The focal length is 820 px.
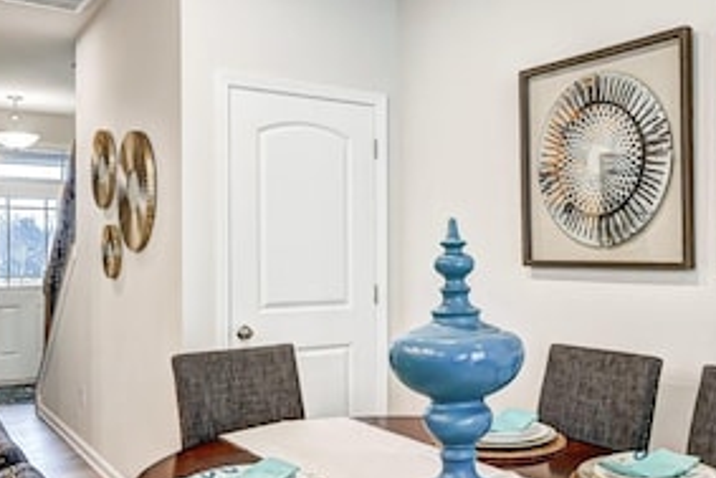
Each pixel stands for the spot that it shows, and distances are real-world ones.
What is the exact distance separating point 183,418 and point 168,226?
4.39 ft

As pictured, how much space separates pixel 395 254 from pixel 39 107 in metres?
5.08

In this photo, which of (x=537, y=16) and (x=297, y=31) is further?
(x=297, y=31)

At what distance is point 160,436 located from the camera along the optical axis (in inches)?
151

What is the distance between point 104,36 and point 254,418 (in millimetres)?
2890

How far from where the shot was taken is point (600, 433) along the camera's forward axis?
2.36 meters

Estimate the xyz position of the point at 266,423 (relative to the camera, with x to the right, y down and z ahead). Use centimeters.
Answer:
(-28, 59, 266)

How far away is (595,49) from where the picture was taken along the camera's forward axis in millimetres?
2909

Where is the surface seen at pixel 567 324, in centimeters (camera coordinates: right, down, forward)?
(81, 33, 305)

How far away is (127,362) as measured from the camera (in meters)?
4.33

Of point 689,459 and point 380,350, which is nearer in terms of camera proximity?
point 689,459

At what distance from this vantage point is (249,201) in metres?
3.66

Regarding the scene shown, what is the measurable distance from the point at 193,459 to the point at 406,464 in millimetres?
555

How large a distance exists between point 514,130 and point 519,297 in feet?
2.24

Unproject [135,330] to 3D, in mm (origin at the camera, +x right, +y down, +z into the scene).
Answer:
(-1080, 455, 4204)

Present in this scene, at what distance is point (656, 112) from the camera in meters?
2.64

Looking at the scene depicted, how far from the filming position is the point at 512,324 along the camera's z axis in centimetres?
332

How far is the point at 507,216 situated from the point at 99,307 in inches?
104

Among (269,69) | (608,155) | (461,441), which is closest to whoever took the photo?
(461,441)

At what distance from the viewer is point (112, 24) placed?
4577 millimetres

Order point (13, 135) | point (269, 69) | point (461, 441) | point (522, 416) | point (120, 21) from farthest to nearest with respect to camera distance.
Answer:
point (13, 135) → point (120, 21) → point (269, 69) → point (522, 416) → point (461, 441)

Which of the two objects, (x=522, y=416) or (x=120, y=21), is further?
(x=120, y=21)

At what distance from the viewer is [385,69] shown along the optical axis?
4.03 metres
